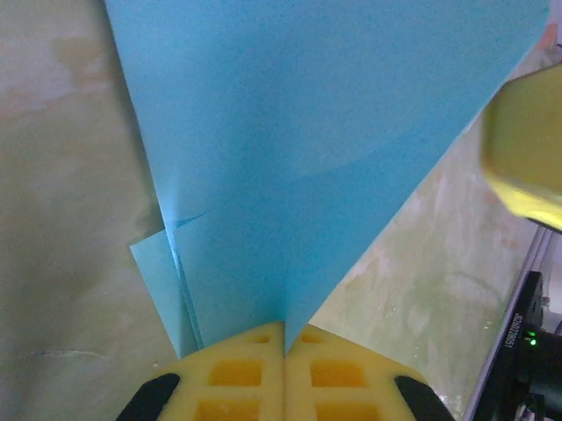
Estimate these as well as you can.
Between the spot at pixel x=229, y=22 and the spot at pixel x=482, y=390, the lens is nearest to the spot at pixel x=229, y=22.
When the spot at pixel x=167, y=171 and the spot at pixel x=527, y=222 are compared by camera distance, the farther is the spot at pixel x=527, y=222.
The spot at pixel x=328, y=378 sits 3 inches from the camera.
